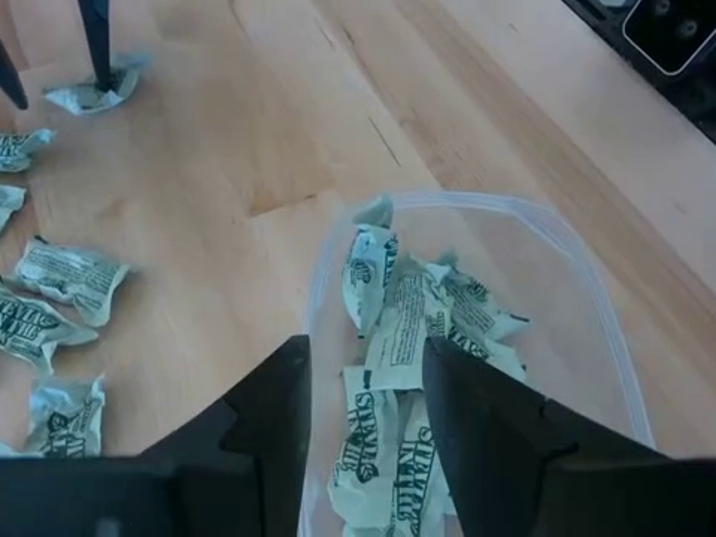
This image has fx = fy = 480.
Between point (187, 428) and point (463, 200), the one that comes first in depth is point (187, 428).
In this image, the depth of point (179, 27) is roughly 0.27 m.
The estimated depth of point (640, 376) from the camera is 0.20 m.
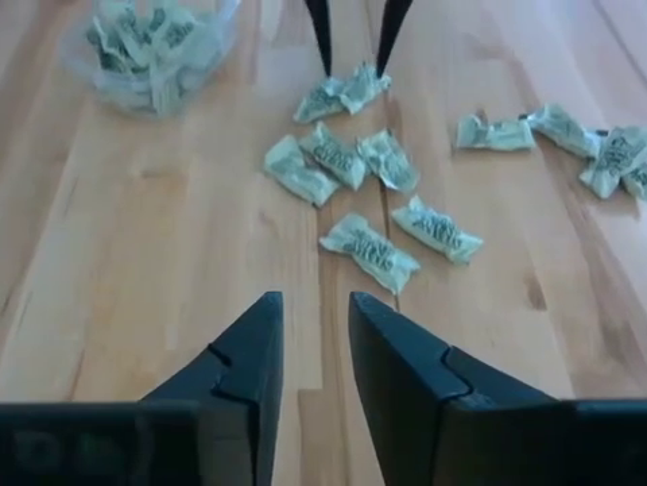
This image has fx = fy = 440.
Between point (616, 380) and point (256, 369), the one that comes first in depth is point (256, 369).
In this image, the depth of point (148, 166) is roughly 0.30 m.
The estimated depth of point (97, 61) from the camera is 0.30 m.
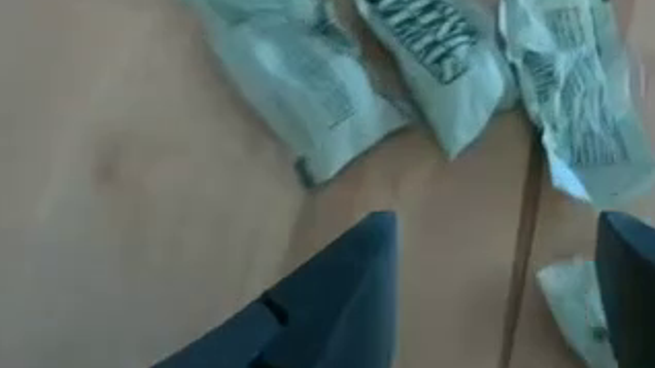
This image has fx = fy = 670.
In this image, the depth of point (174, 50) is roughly 0.14 m.
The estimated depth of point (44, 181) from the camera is 0.13 m.
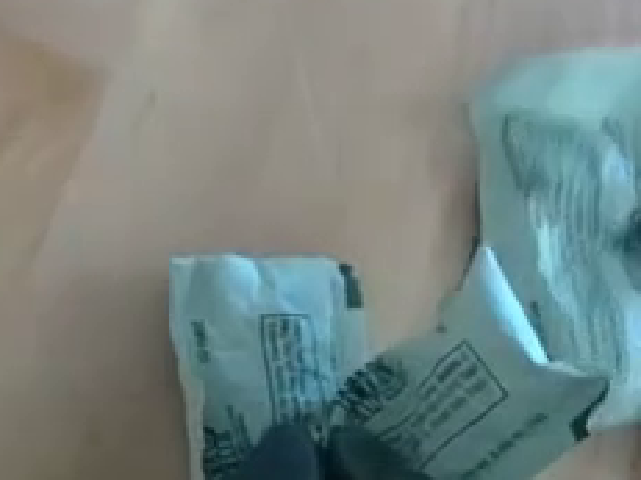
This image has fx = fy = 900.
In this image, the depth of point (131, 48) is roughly 0.12 m.
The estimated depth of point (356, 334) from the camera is 0.12 m.
